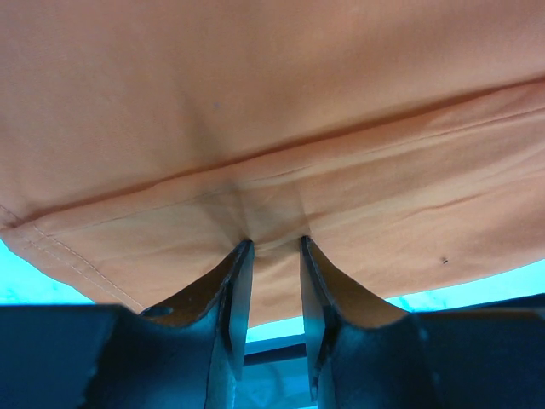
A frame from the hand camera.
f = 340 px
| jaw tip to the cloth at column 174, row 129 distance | 3 in |
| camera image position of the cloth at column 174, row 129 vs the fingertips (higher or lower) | higher |
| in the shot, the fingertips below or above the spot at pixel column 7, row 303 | above |
